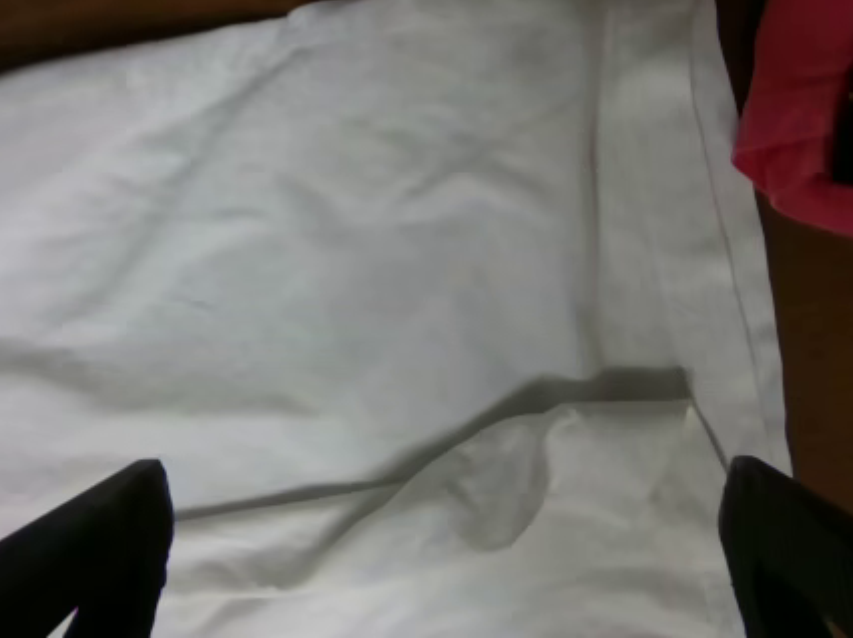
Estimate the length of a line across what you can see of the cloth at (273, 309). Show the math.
Actual span ≈ 18.9 cm
Opposite edges: (240, 27), (296, 497)
Span in pixels = √((296 - 240)² + (497 - 27)²) = 473 px
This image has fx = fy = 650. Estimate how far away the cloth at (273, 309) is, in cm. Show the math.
Distance from the camera = focal length · actual span / span in pixels = 650 · 18.9 / 473 = 26.0 cm
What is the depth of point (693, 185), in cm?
23.2
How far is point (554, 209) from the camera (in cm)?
24.0
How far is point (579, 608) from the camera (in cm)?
25.5
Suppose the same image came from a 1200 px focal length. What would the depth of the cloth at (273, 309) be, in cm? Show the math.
Distance from the camera = focal length · actual span / span in pixels = 1200 · 18.9 / 473 = 47.9 cm
